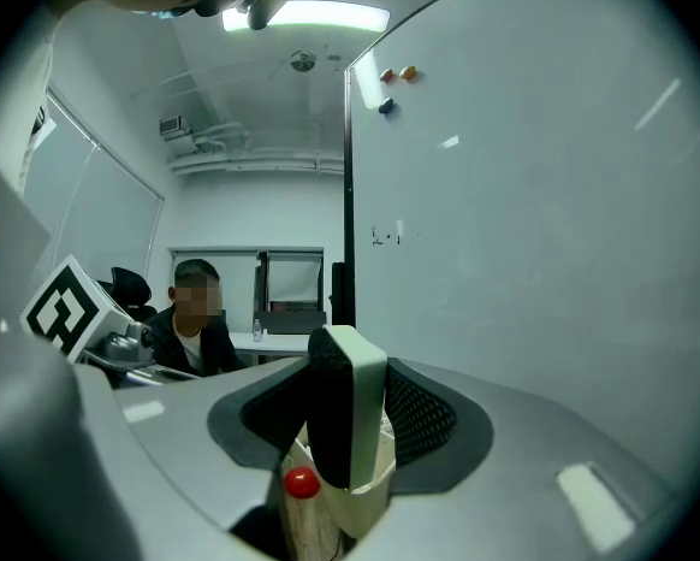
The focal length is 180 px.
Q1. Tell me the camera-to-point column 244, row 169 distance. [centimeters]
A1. 195.8

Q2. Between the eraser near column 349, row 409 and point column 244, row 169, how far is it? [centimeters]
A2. 277.7

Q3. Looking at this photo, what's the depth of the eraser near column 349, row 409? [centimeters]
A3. 8.6

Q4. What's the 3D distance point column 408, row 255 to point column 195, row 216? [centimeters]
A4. 292.7

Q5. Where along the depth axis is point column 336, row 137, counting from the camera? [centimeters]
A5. 217.3

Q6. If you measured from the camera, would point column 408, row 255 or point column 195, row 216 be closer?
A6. point column 408, row 255

